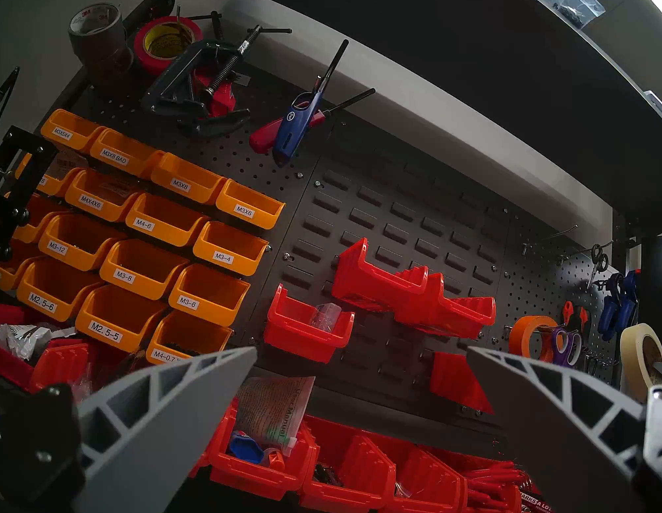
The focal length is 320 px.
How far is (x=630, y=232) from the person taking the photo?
82.7cm

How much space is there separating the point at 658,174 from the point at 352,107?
80.4cm

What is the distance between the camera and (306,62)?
79.1cm

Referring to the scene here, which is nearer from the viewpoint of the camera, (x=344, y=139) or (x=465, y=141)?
(x=344, y=139)

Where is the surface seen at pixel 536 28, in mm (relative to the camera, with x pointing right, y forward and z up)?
(372, 494, 426)

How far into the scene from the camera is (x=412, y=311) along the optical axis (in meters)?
0.46

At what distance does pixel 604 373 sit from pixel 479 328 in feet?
1.89

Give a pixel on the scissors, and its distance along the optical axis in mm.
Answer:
(566, 344), 532 mm

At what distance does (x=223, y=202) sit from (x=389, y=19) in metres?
0.51

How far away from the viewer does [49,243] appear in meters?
0.40

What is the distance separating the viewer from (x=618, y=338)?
727 millimetres

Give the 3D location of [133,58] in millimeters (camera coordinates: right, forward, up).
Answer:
(-347, 507, 342)

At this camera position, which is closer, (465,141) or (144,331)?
(144,331)

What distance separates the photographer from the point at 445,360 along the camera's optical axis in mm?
543

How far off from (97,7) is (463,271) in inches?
32.26

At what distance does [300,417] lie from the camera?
381 millimetres

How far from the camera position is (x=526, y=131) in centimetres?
72.6

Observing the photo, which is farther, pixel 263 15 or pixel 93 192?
pixel 263 15
